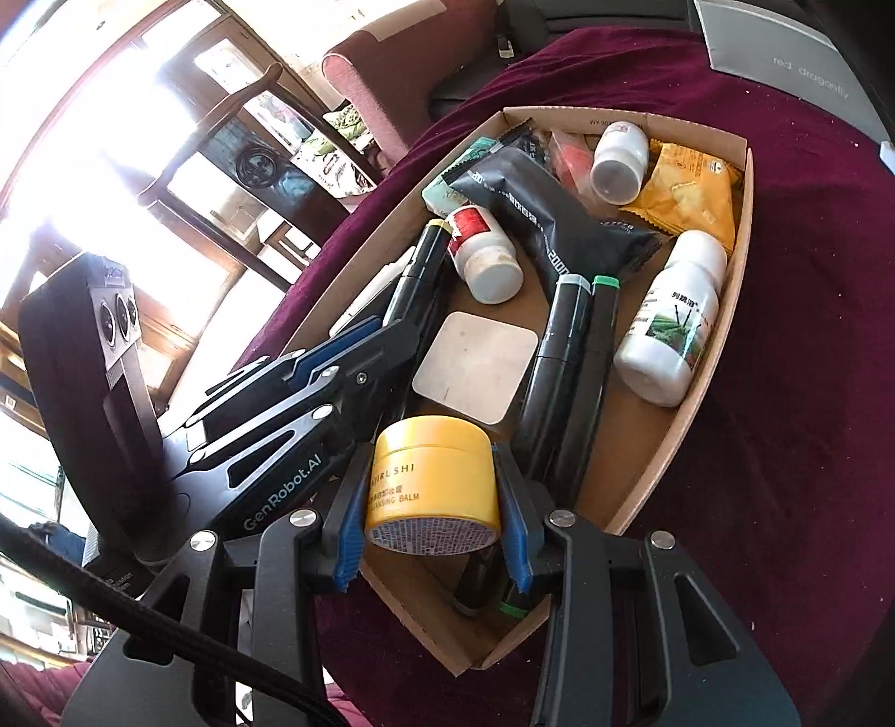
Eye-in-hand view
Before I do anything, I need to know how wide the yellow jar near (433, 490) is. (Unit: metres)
about 0.036 metres
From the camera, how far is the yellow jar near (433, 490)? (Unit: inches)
about 3.4 inches
